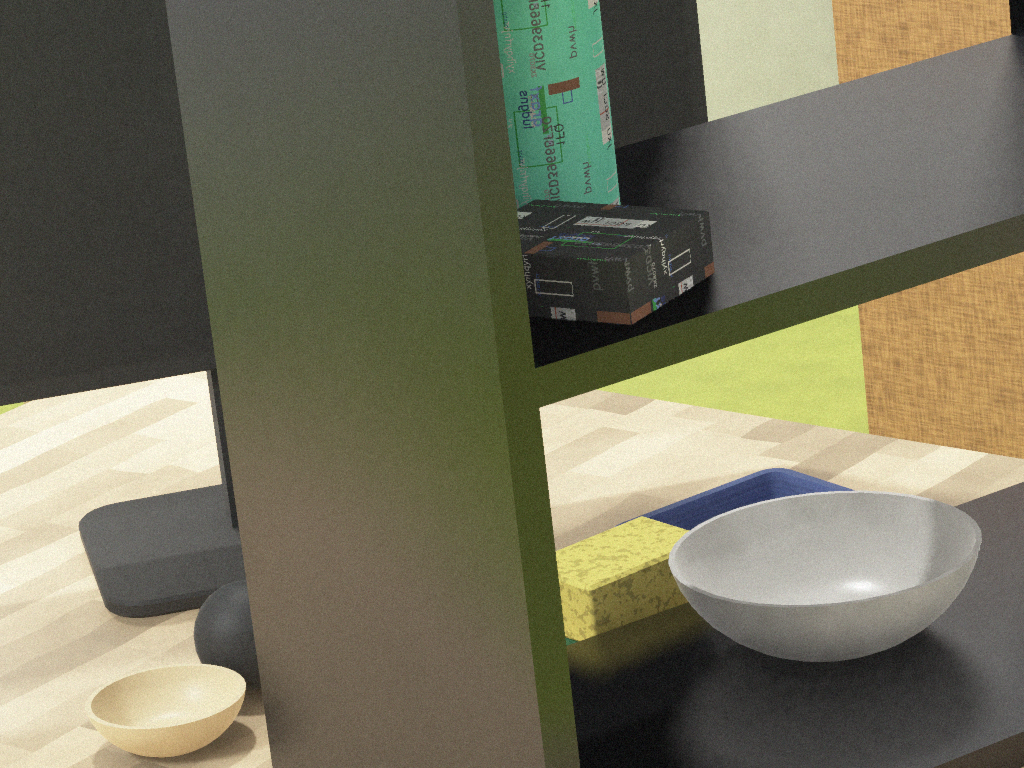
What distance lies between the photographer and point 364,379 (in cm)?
179.6

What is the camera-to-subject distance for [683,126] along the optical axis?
2.284 metres

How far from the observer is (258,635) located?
1.957 meters

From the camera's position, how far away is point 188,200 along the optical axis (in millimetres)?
2234

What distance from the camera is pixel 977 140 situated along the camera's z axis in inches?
77.19

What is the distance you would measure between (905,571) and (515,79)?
15.21 inches

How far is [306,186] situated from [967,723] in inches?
16.30

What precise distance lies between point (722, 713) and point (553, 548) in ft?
0.868

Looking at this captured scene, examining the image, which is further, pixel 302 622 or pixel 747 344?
pixel 747 344

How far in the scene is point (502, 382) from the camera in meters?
1.697

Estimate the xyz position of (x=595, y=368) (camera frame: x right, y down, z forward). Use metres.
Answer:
(0.035, -0.007, 1.723)

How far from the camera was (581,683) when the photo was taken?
2018 mm

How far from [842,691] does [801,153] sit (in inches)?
10.31

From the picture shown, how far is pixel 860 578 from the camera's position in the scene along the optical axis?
2082 millimetres

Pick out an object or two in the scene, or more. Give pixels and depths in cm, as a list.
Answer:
- box [610, 259]: 174.0 cm

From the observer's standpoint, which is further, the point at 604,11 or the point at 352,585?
the point at 604,11

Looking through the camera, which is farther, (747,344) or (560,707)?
(747,344)

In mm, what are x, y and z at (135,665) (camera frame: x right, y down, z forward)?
(-199, 149, 2153)
